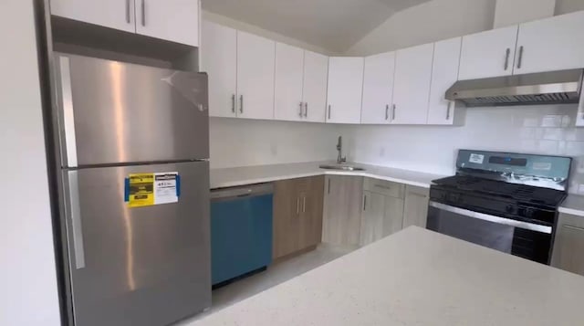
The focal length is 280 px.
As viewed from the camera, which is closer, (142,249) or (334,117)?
(142,249)

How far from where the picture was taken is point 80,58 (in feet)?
4.45

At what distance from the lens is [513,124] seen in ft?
7.98

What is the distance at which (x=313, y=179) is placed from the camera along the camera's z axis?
113 inches

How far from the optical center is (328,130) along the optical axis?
12.3 ft

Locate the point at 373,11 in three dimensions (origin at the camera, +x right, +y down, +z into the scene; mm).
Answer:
(874, -1621, 3031)

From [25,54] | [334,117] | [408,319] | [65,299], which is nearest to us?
[408,319]

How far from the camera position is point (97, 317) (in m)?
1.54

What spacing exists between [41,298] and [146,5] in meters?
1.63

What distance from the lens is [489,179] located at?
2.51 m

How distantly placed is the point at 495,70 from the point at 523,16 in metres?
0.43

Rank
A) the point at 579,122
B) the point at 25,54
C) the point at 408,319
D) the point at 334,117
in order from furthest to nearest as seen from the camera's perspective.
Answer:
the point at 334,117 → the point at 579,122 → the point at 25,54 → the point at 408,319

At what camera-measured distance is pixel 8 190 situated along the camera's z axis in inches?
50.4

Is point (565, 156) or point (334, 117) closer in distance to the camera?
point (565, 156)

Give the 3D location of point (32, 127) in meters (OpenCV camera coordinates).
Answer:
(-1.20, -0.16, 1.31)

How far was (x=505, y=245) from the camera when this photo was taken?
2.02m

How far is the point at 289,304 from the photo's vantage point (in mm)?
704

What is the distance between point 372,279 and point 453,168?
243cm

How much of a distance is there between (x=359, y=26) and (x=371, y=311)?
326cm

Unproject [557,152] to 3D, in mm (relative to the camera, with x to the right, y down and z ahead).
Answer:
(2104, -87, 2240)

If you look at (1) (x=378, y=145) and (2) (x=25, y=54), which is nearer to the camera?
(2) (x=25, y=54)

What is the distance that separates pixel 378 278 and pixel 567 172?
2267 mm

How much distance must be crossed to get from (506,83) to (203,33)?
231cm
